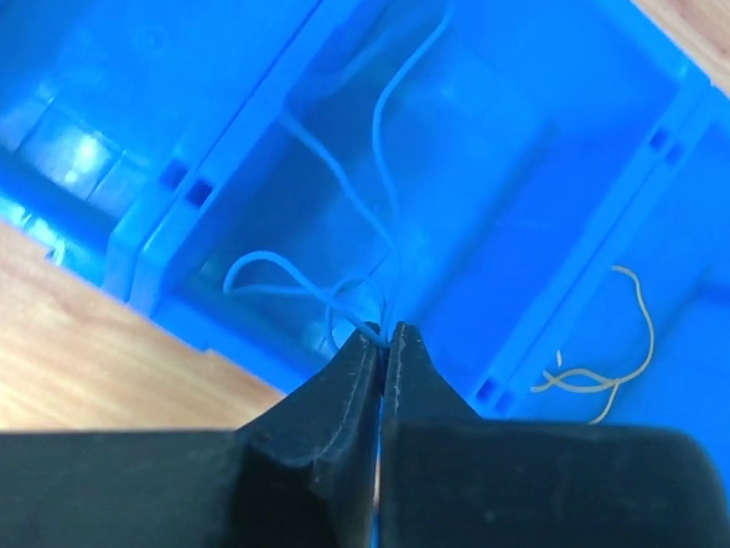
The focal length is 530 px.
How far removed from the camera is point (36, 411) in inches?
12.16

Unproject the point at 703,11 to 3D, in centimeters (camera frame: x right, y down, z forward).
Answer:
(22.8, -17.7, 34.0)

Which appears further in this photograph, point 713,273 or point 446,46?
point 713,273

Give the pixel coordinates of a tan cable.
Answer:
[651,332]

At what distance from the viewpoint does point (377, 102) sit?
0.314 m

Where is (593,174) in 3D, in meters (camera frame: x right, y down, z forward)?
(0.111, -0.049, 0.251)

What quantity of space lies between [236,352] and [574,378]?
0.226 metres

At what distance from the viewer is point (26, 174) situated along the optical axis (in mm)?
285

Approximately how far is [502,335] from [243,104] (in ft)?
0.469

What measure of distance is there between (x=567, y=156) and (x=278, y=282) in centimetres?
18.1

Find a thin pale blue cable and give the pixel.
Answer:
[374, 134]

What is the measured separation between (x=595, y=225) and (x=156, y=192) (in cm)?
17.8

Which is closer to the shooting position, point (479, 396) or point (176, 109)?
point (479, 396)

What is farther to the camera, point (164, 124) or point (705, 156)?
point (164, 124)

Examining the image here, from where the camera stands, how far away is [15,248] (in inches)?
11.75

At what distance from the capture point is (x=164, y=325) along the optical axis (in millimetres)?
258

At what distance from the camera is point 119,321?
0.310 metres

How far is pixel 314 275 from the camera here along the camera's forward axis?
32.0 cm

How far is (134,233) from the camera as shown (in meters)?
0.199

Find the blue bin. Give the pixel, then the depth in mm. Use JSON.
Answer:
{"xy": [574, 227], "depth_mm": 236}
